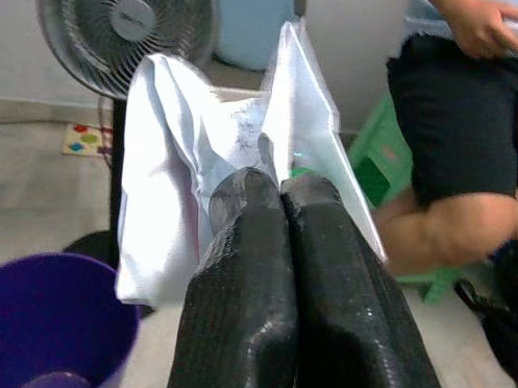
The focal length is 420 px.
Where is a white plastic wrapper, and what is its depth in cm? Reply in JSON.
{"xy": [188, 139], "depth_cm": 13.2}
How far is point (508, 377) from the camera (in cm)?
105.2
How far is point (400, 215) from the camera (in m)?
0.890
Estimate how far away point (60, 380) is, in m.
0.819
